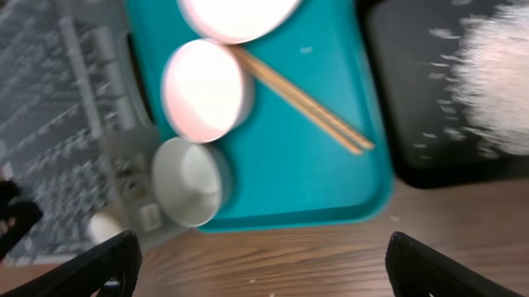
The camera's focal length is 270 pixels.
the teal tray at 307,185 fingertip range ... 23 cm
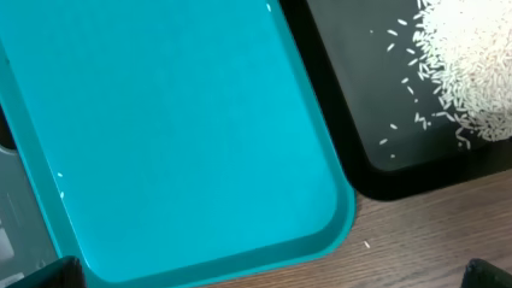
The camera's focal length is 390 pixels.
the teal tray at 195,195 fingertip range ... 25 cm
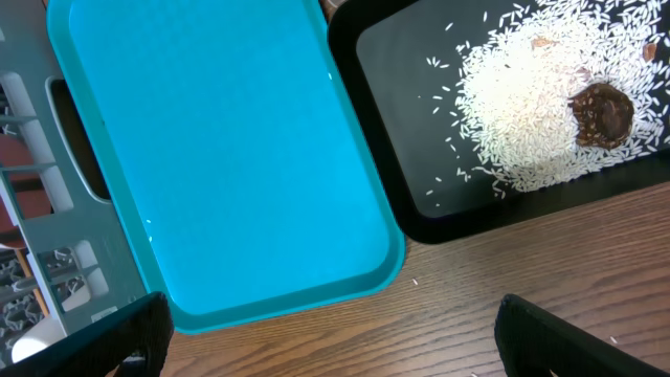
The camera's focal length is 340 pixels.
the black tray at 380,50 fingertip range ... 23 cm
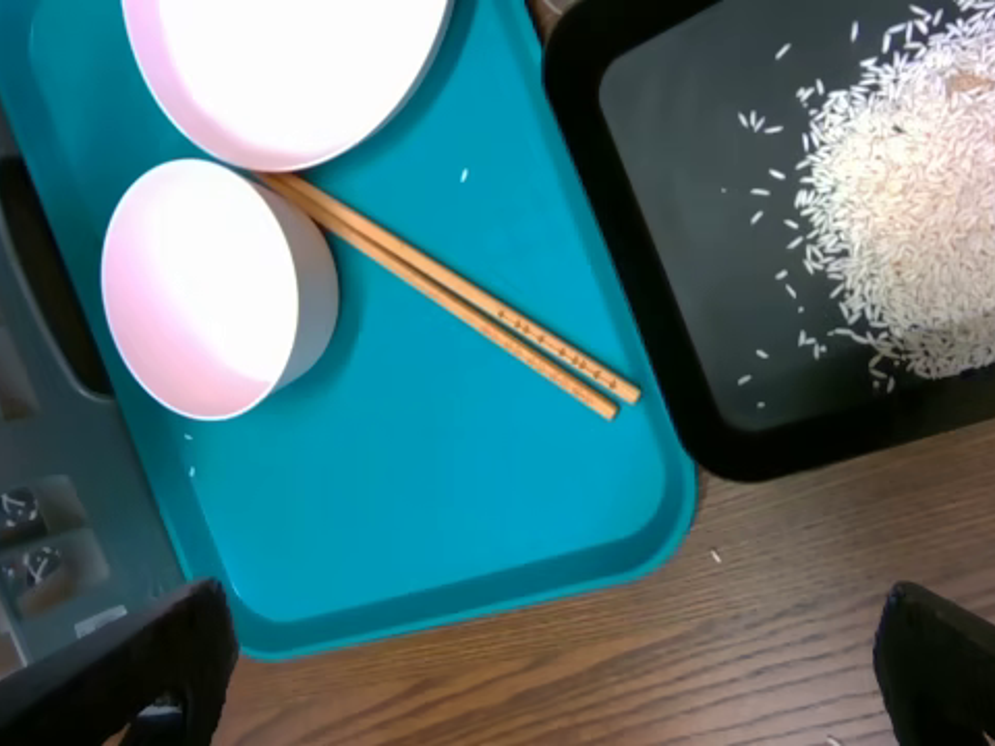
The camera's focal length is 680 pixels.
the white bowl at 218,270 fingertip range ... 32 cm
